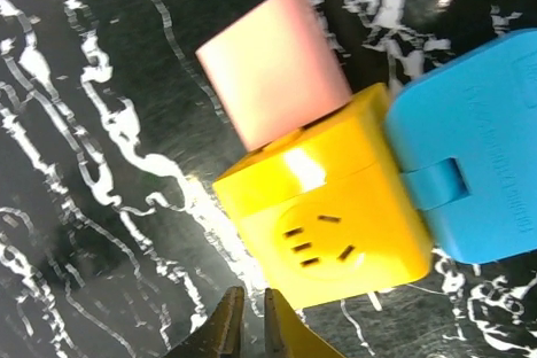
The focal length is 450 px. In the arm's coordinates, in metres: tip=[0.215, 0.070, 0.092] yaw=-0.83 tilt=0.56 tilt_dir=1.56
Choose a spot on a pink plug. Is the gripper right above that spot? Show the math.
Pink plug: at (271, 67)
Spot straight below the gripper: (278, 263)
Offset right in the picture ≈ -0.011 m
Offset up in the picture ≈ 0.065 m
Picture right, in the arm's axes = (cos(yaw), sin(yaw)) = (cos(-0.83), sin(-0.83)) = (0.675, -0.738)
Picture up, in the arm's axes = (-sin(yaw), cos(yaw)) = (0.738, 0.675)
Move = offset right × picture right + offset up × picture up = -0.011 × (0.675, -0.738) + 0.065 × (0.738, 0.675) = (0.041, 0.052) m
New position = tip + move = (0.215, 0.070) + (0.041, 0.052) = (0.256, 0.122) m
Length of the move = √(0.041² + 0.052²) = 0.066 m
Lined up (within 0.02 m)? 0.066 ≥ 0.02, so no
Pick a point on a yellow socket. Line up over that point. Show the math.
Yellow socket: at (328, 233)
Spot straight below the gripper: (278, 263)
Offset right in the picture ≈ 0.018 m
Offset up in the picture ≈ 0.016 m
Picture right, in the arm's axes = (cos(yaw), sin(yaw)) = (cos(-0.83), sin(-0.83)) = (0.675, -0.738)
Picture up, in the arm's axes = (-sin(yaw), cos(yaw)) = (0.738, 0.675)
Move = offset right × picture right + offset up × picture up = 0.018 × (0.675, -0.738) + 0.016 × (0.738, 0.675) = (0.024, -0.002) m
New position = tip + move = (0.215, 0.070) + (0.024, -0.002) = (0.239, 0.068) m
Length of the move = √(0.024² + (-0.002)²) = 0.024 m
Lined up to begin with (within 0.02 m)? 0.024 ≥ 0.02, so no
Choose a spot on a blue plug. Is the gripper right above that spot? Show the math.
Blue plug: at (506, 147)
Spot straight below the gripper: (278, 263)
Offset right in the picture ≈ 0.067 m
Offset up in the picture ≈ 0.048 m
Picture right, in the arm's axes = (cos(yaw), sin(yaw)) = (cos(-0.83), sin(-0.83)) = (0.675, -0.738)
Picture up, in the arm's axes = (-sin(yaw), cos(yaw)) = (0.738, 0.675)
Move = offset right × picture right + offset up × picture up = 0.067 × (0.675, -0.738) + 0.048 × (0.738, 0.675) = (0.081, -0.017) m
New position = tip + move = (0.215, 0.070) + (0.081, -0.017) = (0.296, 0.053) m
Length of the move = √(0.081² + (-0.017)²) = 0.083 m
Lined up (within 0.02 m)? 0.083 ≥ 0.02, so no
